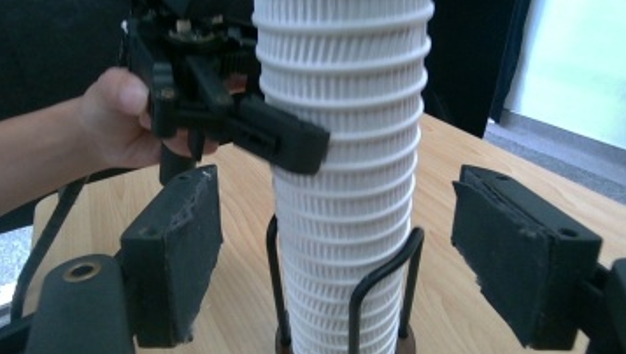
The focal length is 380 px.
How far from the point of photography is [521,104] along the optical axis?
183.8cm

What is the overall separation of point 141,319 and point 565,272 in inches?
3.02

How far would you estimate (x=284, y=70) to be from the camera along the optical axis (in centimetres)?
15.9

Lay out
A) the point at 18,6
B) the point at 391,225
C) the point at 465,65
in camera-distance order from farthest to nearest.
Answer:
1. the point at 465,65
2. the point at 18,6
3. the point at 391,225

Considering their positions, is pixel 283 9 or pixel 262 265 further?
pixel 262 265

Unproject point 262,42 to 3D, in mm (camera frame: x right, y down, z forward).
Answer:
(-22, -59, 165)

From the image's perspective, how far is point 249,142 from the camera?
0.572ft

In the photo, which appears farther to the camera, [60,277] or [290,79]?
[290,79]

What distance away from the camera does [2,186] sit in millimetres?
274

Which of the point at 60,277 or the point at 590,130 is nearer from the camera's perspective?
the point at 60,277

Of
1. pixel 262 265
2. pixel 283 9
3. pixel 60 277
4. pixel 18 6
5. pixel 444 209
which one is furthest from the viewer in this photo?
pixel 18 6

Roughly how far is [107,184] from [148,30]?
0.40m

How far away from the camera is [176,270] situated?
0.07m

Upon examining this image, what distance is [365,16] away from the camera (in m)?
0.14

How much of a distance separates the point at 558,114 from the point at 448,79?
57.4 cm

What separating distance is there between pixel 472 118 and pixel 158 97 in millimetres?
1561

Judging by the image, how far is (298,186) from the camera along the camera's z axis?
18.4 cm

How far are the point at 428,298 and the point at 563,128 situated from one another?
1744 millimetres

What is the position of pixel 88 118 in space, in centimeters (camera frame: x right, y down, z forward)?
(-14.3, -3.8, 23.8)

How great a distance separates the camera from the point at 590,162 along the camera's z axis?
1651 mm

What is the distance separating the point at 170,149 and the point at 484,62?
1448 millimetres

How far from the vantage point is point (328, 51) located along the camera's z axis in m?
0.15

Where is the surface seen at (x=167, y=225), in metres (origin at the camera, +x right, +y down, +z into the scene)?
(-0.026, 0.009, 0.069)
